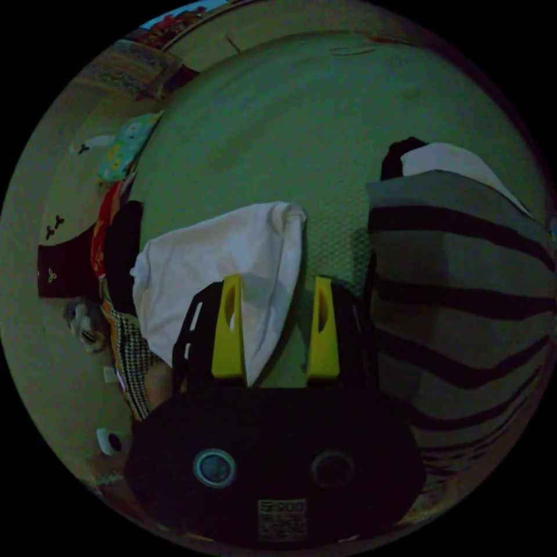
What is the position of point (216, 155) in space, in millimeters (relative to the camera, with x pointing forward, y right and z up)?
(354, -175, 362)

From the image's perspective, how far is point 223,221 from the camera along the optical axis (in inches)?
12.75

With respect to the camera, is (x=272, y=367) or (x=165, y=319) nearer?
(x=272, y=367)

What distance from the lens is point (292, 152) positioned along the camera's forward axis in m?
0.270

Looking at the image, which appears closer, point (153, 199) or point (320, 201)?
point (320, 201)

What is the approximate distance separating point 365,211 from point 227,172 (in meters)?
0.333

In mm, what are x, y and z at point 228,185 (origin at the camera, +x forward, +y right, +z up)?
(339, -122, 235)

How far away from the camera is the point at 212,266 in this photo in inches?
13.96

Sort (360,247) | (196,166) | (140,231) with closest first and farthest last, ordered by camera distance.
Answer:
(360,247), (196,166), (140,231)

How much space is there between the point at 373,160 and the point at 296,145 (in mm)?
156

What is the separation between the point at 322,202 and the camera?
25.8cm

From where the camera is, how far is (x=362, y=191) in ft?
0.739

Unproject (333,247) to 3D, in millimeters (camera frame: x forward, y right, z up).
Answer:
(256, 91, 61)

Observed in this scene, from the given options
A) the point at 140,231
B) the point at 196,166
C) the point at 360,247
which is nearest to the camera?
the point at 360,247

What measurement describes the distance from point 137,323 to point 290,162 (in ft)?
3.215

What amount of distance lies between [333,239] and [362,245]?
0.160 ft

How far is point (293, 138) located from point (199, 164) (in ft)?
0.989

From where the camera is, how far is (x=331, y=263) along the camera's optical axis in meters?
0.259

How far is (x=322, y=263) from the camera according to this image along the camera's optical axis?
265 mm

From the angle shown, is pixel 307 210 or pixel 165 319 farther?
pixel 165 319

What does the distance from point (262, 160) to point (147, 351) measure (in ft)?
4.862

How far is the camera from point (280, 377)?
31.4cm

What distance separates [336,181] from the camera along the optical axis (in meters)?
0.243
